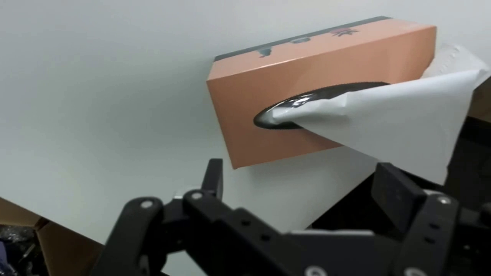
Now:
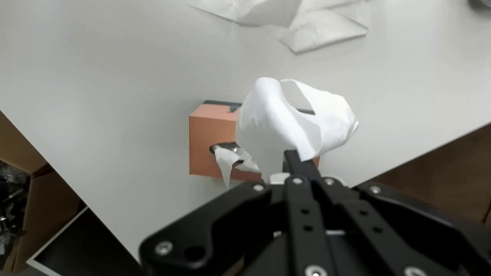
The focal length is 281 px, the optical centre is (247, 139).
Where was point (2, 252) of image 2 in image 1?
out of view
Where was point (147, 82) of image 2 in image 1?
[122, 60]
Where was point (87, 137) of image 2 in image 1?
[73, 165]
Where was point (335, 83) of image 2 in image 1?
out of view
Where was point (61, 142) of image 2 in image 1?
[43, 183]
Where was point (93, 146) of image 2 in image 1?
[85, 174]
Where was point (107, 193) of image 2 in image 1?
hidden
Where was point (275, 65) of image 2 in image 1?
out of view
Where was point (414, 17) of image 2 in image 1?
out of view
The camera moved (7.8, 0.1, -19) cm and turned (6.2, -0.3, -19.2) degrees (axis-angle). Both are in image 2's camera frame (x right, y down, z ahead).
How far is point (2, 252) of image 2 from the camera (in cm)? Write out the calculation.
Same point in image 1: out of view, so can't triangulate
Depth ≈ 115.6 cm
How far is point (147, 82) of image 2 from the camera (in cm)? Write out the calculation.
Same point in image 1: (122, 60)
Lens distortion: small
Corrected for the turn = (122, 60) rotated by (-6.2, 0.3, 19.2) degrees = (154, 57)
Parallax in y = 57 − 82 = -25 px
Pixels from centre = 57 − 139 = -82 px
Depth = (focal length × move down − pixels from centre × move ahead) / parallax = (281 × 0.1 − (-82) × (-19)) / (-25) = (28.1 − 1558) / (-25) = -1529.9 / (-25) = 61.2 cm
